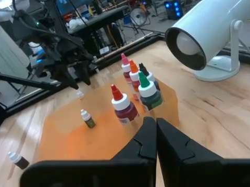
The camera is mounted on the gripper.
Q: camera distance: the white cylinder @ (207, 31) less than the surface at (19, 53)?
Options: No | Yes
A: Yes
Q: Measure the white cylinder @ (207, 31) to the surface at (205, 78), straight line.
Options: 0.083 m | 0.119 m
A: 0.119 m
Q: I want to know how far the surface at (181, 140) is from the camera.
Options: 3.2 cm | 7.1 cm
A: 7.1 cm
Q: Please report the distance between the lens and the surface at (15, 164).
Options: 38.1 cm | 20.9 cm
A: 38.1 cm
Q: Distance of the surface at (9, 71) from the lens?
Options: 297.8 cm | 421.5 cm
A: 421.5 cm
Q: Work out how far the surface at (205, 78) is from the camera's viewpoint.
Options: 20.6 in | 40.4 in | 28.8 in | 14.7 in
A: 14.7 in
